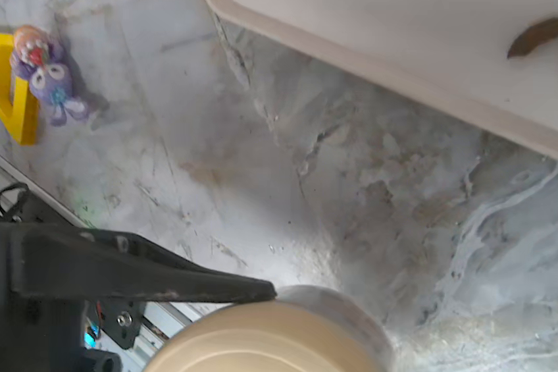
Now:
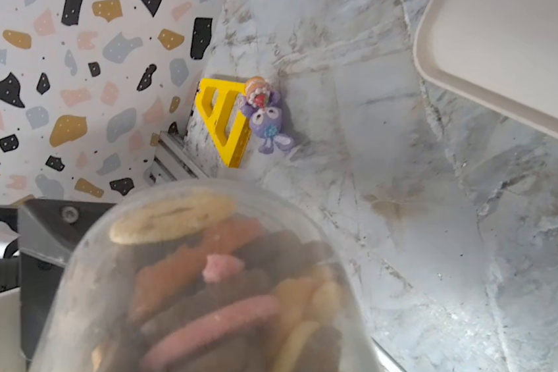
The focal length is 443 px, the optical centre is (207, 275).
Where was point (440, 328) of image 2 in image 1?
hidden
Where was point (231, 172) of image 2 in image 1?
[27, 150]
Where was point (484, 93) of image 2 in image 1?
[284, 28]
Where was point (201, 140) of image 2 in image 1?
out of view
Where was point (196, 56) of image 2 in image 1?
out of view
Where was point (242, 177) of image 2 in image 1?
[41, 155]
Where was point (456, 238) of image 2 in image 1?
[281, 203]
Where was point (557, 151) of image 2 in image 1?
[366, 94]
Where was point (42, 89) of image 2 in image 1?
out of view
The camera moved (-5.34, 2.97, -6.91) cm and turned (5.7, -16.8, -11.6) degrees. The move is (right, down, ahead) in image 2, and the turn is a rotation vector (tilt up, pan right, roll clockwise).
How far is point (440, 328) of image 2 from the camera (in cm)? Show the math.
Same point in image 1: hidden, so can't triangulate
Depth ≈ 35.1 cm
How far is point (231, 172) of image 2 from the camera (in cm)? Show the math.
Same point in image 1: (27, 150)
Lens distortion: small, but non-square pixels can throw off triangulation
Depth ≈ 57.6 cm
